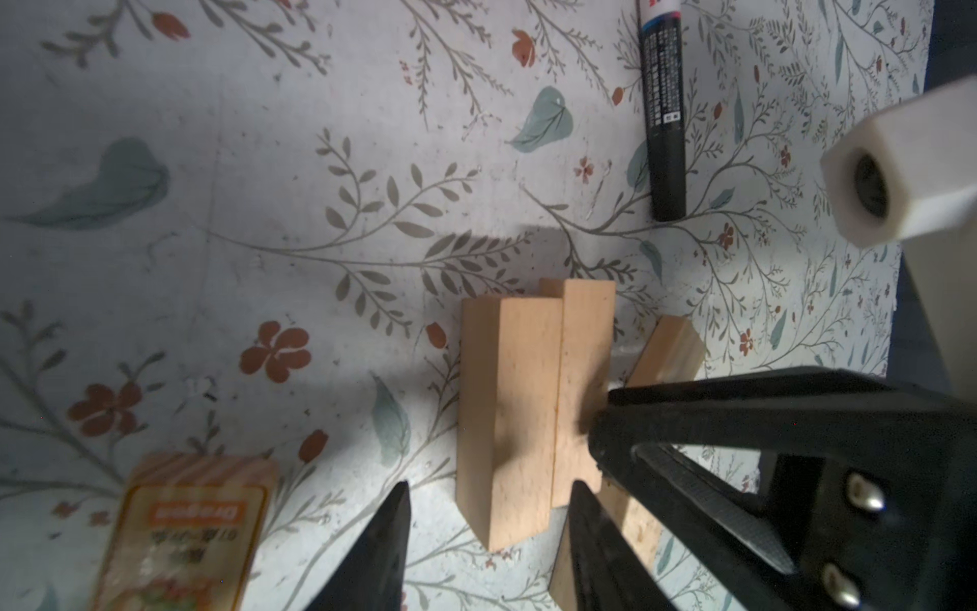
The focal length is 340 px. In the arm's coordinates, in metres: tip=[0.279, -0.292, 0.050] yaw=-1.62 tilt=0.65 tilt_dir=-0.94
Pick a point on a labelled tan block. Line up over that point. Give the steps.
Labelled tan block: at (190, 528)
Going straight down, the gripper lands at: (434, 447)
Gap right in the picture ≈ -0.066 m
Gap up in the picture ≈ 0.004 m
Picture right, in the arm's axes = (cos(yaw), sin(yaw)) = (cos(-1.62), sin(-1.62)) = (-0.049, -0.999)
Picture up, in the arm's axes = (-sin(yaw), cos(yaw)) = (0.999, -0.049)
Move = gap right * picture right + gap up * picture up = -0.066 * (-0.049, -0.999) + 0.004 * (0.999, -0.049) = (0.007, 0.066) m
Goal = tip + move = (0.279, -0.292) + (0.007, 0.066) = (0.286, -0.226) m
Distance to move = sqrt(0.007^2 + 0.066^2) = 0.066 m
Lined up to begin with (within 0.02 m)? 0.066 >= 0.02, so no
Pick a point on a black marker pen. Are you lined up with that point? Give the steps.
Black marker pen: at (663, 121)
Going straight down, the gripper lands at: (434, 447)
Gap right in the picture ≈ 0.106 m
Gap up in the picture ≈ 0.124 m
Picture right, in the arm's axes = (cos(yaw), sin(yaw)) = (cos(-1.62), sin(-1.62)) = (-0.049, -0.999)
Picture up, in the arm's axes = (-sin(yaw), cos(yaw)) = (0.999, -0.049)
Move = gap right * picture right + gap up * picture up = 0.106 * (-0.049, -0.999) + 0.124 * (0.999, -0.049) = (0.119, -0.112) m
Goal = tip + move = (0.279, -0.292) + (0.119, -0.112) = (0.398, -0.404) m
Distance to move = sqrt(0.119^2 + (-0.112)^2) = 0.163 m
Lined up (within 0.02 m)? 0.163 >= 0.02, so no
